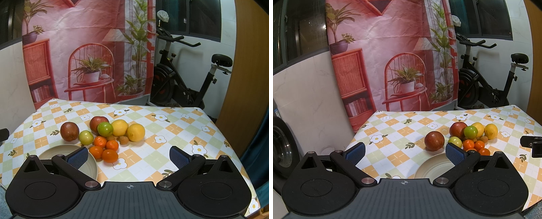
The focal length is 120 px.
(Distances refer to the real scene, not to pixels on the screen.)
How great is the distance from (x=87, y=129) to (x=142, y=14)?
0.97 metres

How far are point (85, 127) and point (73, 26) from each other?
24.63 inches

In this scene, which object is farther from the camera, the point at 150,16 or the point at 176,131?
the point at 150,16

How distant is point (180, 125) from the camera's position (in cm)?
38.5

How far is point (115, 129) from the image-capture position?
1.013 feet

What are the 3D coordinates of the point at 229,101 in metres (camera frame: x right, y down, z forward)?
(0.525, -0.080, 0.513)

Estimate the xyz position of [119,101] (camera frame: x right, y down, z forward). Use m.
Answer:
(-0.093, -0.119, 1.037)

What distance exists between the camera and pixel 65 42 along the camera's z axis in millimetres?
565

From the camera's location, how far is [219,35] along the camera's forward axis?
0.79 m

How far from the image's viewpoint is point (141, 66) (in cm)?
101.1

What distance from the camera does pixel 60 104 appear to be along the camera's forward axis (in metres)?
0.49

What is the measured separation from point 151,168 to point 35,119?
1.453ft

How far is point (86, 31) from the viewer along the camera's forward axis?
0.61 m

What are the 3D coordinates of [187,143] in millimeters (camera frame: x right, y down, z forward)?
(155, 76, 311)

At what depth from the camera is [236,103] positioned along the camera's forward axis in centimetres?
46.2

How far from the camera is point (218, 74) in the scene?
3.053 feet

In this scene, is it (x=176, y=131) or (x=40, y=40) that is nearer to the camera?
(x=176, y=131)

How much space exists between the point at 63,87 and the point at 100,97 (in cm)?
29.6

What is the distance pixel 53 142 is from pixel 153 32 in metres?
1.10

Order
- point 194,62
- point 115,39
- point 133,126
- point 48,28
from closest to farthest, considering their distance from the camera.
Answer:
point 133,126, point 48,28, point 115,39, point 194,62

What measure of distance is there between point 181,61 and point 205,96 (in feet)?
1.50

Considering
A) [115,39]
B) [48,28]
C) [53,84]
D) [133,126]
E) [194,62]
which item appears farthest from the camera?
[194,62]

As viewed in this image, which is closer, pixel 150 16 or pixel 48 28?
pixel 48 28
